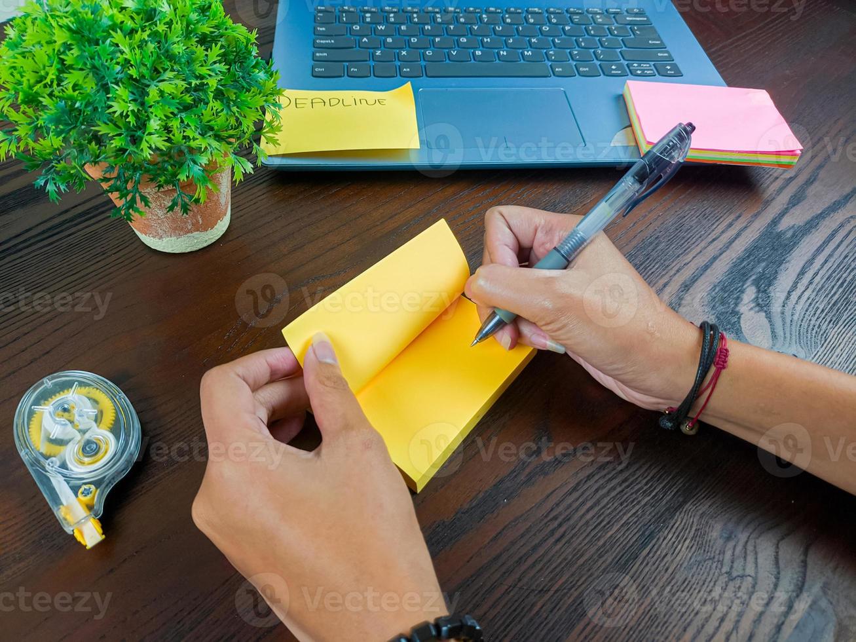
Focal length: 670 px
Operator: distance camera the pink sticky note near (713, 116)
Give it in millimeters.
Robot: ~390 millimeters
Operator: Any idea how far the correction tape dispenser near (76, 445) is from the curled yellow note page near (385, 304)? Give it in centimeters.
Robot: ~13.7 centimeters
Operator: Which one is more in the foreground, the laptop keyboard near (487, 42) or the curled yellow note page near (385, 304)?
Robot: the curled yellow note page
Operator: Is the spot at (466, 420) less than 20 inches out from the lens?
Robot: yep
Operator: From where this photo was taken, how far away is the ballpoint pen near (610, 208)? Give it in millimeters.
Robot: ~308 millimeters
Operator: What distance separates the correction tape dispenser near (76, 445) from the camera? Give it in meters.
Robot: ~0.266 meters
